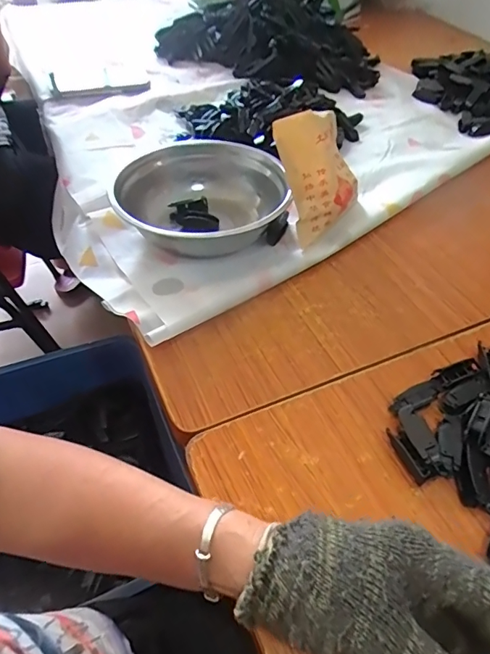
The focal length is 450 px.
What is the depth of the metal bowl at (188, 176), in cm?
53.8
